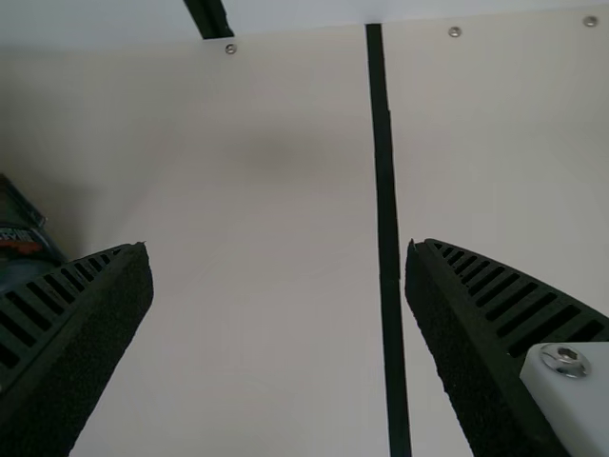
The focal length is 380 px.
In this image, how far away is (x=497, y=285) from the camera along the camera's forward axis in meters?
0.087

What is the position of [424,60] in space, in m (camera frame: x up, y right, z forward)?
(0.184, 0.132, 0.409)

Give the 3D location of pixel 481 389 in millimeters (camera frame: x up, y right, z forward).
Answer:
(-30, 32, 68)

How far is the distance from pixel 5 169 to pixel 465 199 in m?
0.513

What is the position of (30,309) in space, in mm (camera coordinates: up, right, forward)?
(-18, -59, 79)

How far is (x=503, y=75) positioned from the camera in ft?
1.294

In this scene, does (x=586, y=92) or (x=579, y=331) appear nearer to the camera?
(x=579, y=331)

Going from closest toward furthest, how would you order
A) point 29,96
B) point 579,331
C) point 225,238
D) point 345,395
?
point 579,331, point 345,395, point 225,238, point 29,96

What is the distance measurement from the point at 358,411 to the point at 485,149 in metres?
0.281

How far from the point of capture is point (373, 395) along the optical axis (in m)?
0.327

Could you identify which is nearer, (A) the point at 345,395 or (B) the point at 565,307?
(B) the point at 565,307

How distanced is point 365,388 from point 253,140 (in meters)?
0.272

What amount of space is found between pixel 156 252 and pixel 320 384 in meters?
0.208

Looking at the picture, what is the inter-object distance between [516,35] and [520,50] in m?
0.020

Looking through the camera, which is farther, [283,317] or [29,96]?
[29,96]

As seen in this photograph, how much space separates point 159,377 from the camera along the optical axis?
350 millimetres

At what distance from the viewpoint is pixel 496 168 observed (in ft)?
1.210

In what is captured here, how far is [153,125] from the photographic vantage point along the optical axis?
0.424 m

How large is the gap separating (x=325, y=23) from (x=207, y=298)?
33.4 centimetres

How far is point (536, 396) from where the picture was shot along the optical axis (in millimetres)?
59

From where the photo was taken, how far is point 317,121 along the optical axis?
1.322 ft

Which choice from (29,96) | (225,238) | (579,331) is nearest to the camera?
(579,331)

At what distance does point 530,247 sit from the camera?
34.6 cm
